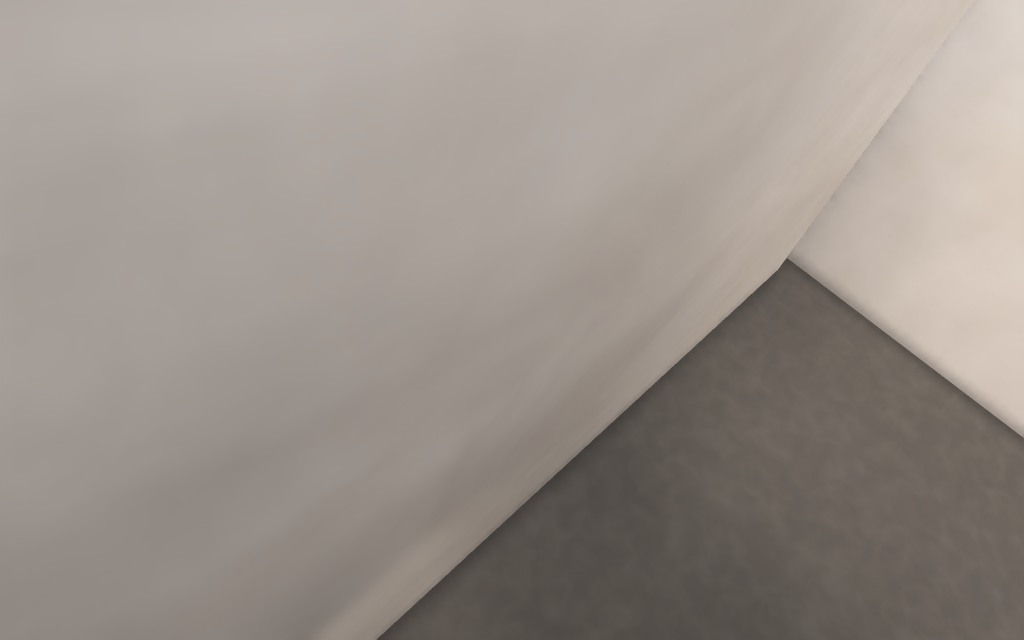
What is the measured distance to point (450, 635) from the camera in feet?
3.806

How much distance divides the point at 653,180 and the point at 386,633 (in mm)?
954

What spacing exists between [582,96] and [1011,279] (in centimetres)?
130.7

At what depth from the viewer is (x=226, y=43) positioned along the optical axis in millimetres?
199

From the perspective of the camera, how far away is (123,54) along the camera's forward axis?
180 millimetres

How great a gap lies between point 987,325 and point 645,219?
3.816 feet

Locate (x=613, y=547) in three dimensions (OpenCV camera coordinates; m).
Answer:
(0.193, 0.433, 1.263)

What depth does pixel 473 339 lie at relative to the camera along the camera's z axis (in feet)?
1.667

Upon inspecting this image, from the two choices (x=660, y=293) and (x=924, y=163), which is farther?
(x=924, y=163)

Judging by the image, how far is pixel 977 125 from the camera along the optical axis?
1182mm

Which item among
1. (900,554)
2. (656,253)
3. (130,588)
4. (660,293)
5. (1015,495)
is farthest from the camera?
(1015,495)

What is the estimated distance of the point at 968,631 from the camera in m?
1.239

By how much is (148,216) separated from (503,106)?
171 mm

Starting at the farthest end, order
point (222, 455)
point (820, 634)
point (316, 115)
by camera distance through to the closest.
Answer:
point (820, 634), point (222, 455), point (316, 115)

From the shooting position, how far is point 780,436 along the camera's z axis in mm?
1414

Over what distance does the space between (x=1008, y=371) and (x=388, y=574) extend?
134.3 centimetres

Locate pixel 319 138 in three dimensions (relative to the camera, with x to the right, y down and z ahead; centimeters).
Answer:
(-7.3, -6.9, 25.3)

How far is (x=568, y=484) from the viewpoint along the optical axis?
4.330 ft

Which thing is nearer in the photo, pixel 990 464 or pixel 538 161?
pixel 538 161

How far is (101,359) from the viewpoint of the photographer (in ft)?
0.821

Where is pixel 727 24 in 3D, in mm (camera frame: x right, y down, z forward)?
(145, -198, 445)

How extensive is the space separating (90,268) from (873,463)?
1.520 meters
